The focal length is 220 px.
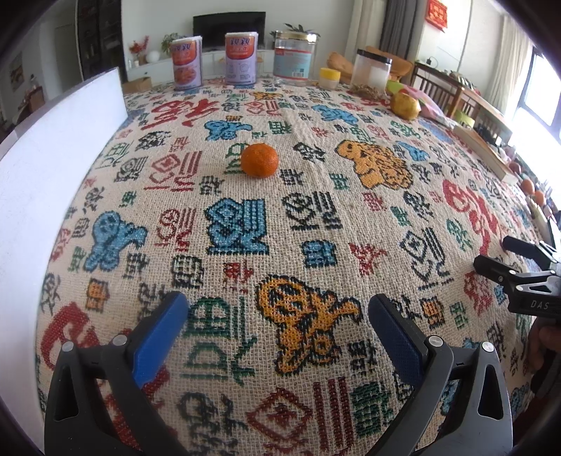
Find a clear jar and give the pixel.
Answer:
[294, 55]

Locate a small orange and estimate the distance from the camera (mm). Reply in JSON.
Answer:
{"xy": [259, 160], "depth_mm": 163}

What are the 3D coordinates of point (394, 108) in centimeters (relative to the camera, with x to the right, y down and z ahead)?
(24.1, -25.3, 34.3)

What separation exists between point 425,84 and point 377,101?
79.64 inches

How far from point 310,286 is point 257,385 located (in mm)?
64

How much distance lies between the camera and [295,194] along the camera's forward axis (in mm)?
168

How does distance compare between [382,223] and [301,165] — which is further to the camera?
[301,165]

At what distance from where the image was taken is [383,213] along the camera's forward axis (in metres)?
0.165

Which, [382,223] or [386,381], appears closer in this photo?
[386,381]

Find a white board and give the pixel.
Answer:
[46,196]

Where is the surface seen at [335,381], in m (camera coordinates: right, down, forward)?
(0.030, 0.077, 0.089)

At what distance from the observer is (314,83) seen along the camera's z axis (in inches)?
15.47

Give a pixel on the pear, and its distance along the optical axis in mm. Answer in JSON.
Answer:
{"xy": [405, 105], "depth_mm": 319}

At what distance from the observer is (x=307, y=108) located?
0.288 meters

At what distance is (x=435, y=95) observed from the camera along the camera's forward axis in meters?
1.373

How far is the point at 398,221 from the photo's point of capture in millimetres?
162

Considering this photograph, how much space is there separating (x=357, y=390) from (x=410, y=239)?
0.396ft

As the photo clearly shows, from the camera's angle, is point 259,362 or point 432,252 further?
point 432,252

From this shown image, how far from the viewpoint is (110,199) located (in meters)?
0.151

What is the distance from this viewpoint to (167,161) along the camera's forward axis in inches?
7.33

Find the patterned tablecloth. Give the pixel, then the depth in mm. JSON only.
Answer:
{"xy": [315, 210], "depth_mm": 159}

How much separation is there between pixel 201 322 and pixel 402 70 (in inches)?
98.18

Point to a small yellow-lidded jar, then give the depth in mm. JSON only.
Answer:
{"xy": [329, 78], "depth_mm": 370}
